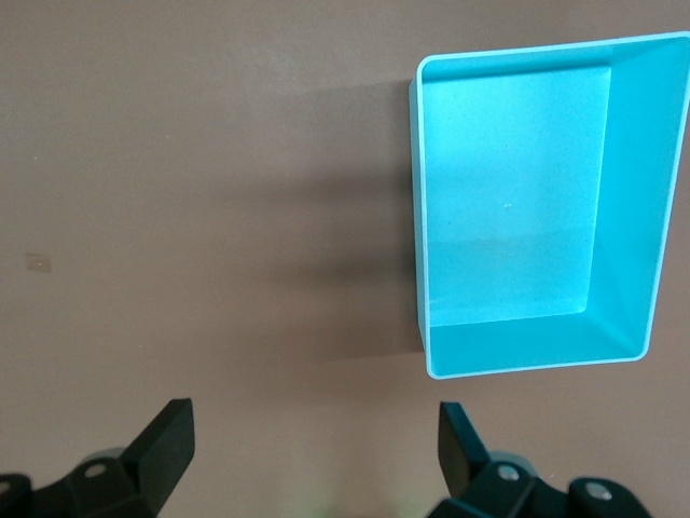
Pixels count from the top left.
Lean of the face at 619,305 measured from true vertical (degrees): 4 deg
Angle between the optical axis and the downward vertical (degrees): 18 deg
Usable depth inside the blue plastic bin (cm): 10 cm
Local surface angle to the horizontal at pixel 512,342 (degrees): 87 deg
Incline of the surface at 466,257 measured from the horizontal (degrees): 0 deg
